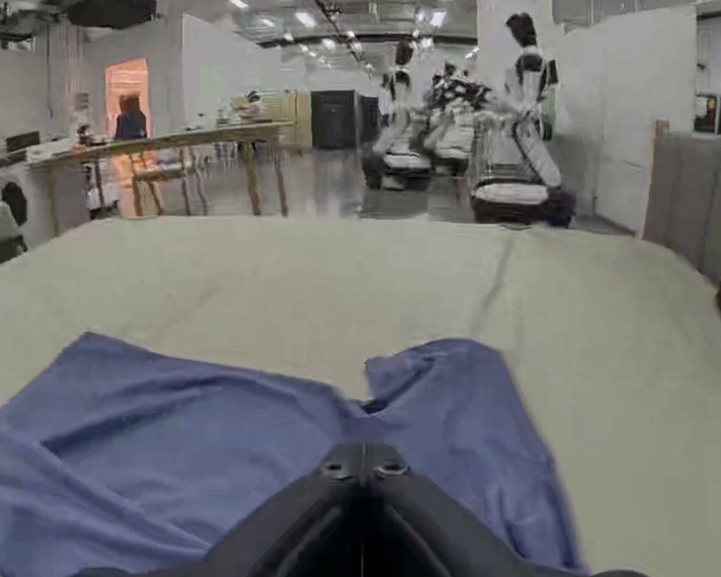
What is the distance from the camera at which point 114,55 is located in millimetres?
5674

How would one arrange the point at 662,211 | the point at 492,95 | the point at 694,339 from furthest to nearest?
the point at 492,95, the point at 662,211, the point at 694,339

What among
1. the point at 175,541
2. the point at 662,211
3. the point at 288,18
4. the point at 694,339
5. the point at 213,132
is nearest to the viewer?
the point at 175,541

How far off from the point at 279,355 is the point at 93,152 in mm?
2196

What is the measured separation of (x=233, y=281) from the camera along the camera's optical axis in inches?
27.86

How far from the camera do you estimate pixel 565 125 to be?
3.129 metres

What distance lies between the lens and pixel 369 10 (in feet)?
22.432

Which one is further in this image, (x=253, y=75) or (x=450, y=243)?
(x=253, y=75)

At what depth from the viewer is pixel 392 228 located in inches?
40.31

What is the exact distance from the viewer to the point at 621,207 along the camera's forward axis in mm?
2515

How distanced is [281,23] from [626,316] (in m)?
8.733

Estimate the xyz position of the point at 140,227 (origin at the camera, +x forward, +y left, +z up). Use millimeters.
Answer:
(1119, 725, 200)

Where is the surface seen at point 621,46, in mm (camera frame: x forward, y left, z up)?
(2103, -2024, 1869)

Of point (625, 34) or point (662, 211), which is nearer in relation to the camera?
point (662, 211)

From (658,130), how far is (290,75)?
315.06 inches

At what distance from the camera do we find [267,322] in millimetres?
566

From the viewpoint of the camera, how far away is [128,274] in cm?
75.0

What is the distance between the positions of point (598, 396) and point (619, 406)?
30mm

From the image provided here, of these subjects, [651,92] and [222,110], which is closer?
[651,92]

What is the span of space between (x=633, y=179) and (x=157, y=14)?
8045 mm

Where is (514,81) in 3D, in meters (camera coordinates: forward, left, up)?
(2.122, -1.000, 1.346)

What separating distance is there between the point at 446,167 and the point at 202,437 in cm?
473.7

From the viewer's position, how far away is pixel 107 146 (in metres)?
1.826
